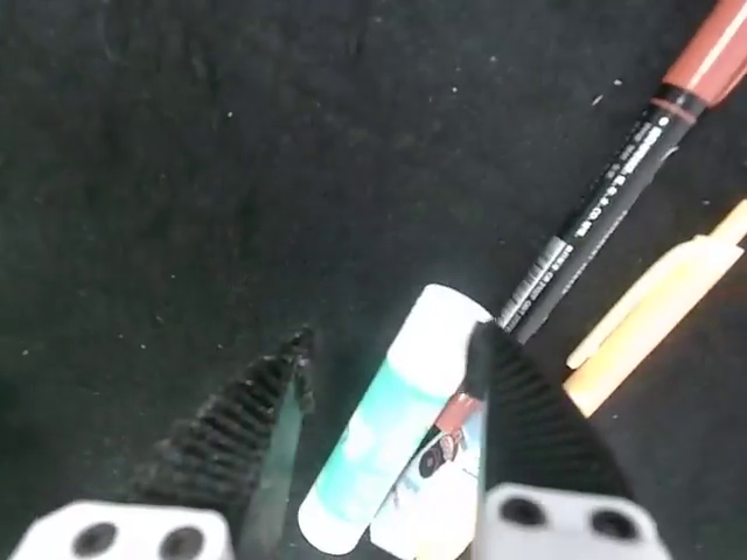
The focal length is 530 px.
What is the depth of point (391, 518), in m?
0.15
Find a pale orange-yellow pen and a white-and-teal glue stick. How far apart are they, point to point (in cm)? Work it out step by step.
Pale orange-yellow pen: pixel (654, 309), depth ≈ 13.6 cm
White-and-teal glue stick: pixel (385, 443), depth ≈ 14.0 cm
Offset in the image plane ≈ 7.7 cm
Depth offset = 14.0 - 13.6 = 0.4 cm
Distance = √(offset in the image plane² + depth offset²) = √(7.7² + 0.4²) = 7.7 cm
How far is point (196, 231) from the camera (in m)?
0.14
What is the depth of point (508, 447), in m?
0.09
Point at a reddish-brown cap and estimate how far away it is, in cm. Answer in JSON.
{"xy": [710, 56], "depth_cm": 11.2}
